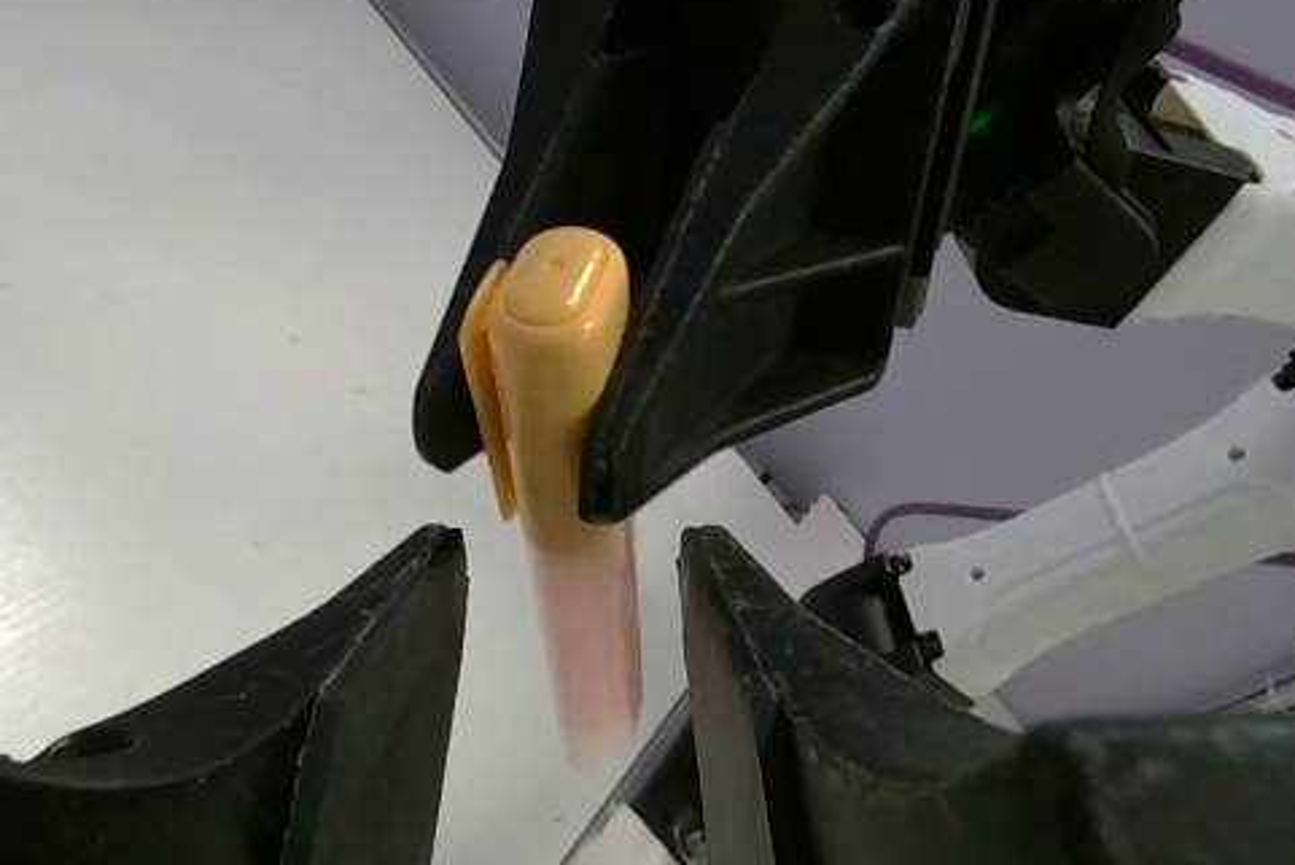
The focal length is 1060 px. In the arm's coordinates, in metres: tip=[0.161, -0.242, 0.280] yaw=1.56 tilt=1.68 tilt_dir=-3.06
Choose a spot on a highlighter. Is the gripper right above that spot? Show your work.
Highlighter: at (545, 316)
Where the gripper would land: (569, 542)
Offset right in the image ~ -0.027 m
Offset up in the image ~ 0.000 m
Image right, in the arm's axes = (cos(yaw), sin(yaw)) = (cos(1.56), sin(1.56)) = (0.011, 1.000)
Image up, in the arm's axes = (-sin(yaw), cos(yaw)) = (-1.000, 0.011)
Move = offset right * image right + offset up * image up = -0.027 * (0.011, 1.000) + 0.000 * (-1.000, 0.011) = (0.000, -0.027) m
Target = tip + move = (0.161, -0.242) + (0.000, -0.027) = (0.161, -0.269) m
Distance to move = sqrt(0.000**2 + (-0.027)**2) = 0.027 m
Lined up (within 0.02 m)? 0.027 >= 0.02, so no
